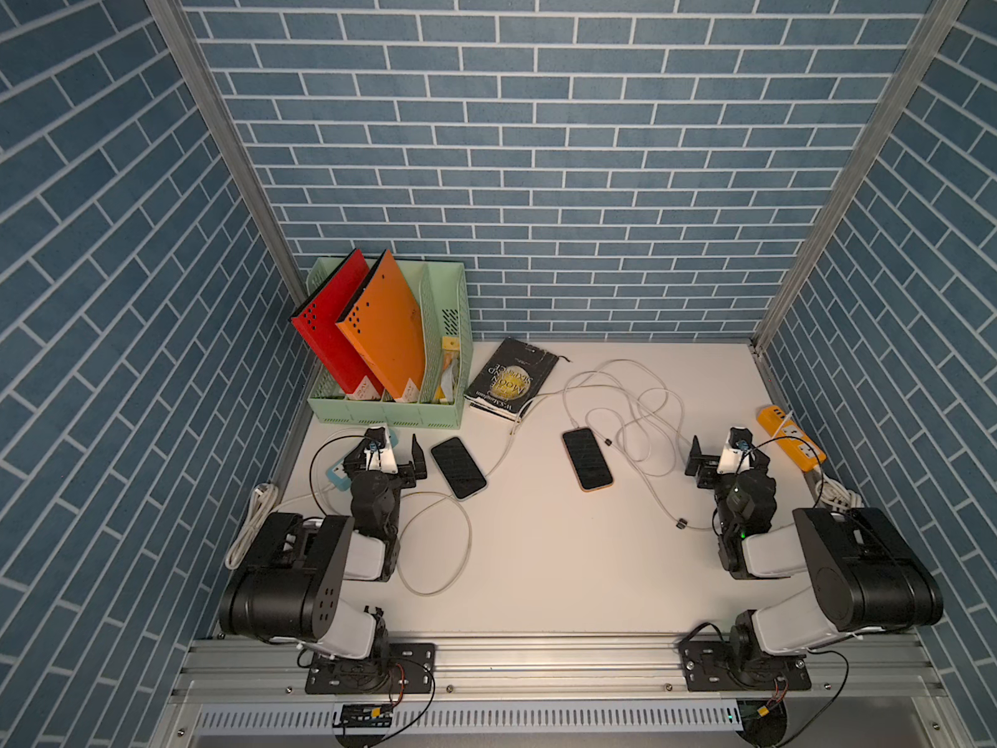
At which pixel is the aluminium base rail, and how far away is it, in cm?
(847, 669), 68.0 cm
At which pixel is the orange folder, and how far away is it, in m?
(389, 307), 0.984 m
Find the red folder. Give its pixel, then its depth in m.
(314, 321), 0.876 m
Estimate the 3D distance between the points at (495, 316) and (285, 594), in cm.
87.1
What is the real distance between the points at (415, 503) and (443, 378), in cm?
31.2
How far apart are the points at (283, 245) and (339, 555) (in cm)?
80.4
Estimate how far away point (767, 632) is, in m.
0.640
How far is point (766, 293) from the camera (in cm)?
116.0
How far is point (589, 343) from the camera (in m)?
1.271
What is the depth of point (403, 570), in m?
0.859
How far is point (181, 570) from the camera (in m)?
0.748
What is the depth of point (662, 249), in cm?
105.4
